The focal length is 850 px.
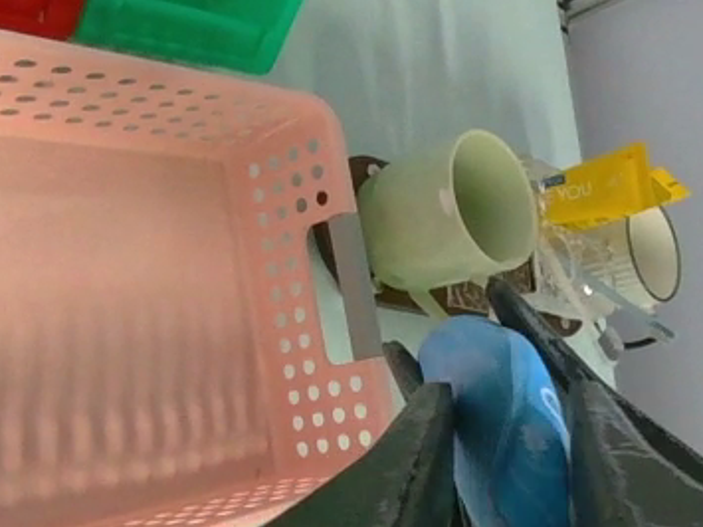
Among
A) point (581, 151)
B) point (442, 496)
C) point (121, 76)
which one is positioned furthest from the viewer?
point (581, 151)

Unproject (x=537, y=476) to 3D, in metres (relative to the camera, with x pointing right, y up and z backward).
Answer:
(0.029, -0.033, -0.128)

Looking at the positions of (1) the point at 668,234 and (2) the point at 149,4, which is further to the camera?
(1) the point at 668,234

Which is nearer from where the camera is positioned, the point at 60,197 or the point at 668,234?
the point at 60,197

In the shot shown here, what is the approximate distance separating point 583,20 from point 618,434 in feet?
3.014

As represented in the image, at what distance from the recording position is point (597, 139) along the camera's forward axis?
0.919 m

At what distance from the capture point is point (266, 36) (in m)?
0.517

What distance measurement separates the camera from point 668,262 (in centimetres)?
66.7

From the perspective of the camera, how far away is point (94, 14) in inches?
17.51

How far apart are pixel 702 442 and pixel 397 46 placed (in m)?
0.482

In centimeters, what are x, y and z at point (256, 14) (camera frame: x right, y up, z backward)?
(-5.2, 14.5, -52.4)

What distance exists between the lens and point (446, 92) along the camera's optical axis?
2.333ft

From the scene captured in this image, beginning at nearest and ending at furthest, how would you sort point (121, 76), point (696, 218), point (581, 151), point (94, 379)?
point (121, 76)
point (94, 379)
point (696, 218)
point (581, 151)

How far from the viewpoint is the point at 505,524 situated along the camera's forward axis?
0.131 m

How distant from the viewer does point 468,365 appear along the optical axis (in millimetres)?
142

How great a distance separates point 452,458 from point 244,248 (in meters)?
0.394

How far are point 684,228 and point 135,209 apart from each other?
57.3 cm

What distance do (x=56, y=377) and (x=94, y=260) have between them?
0.204ft

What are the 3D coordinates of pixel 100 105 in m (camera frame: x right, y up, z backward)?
(-0.114, 0.073, -0.434)

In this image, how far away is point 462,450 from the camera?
5.51 inches

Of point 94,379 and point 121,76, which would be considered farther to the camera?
point 94,379

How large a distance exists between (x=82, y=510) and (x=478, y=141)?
296 mm

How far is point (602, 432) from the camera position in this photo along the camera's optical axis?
0.109 meters
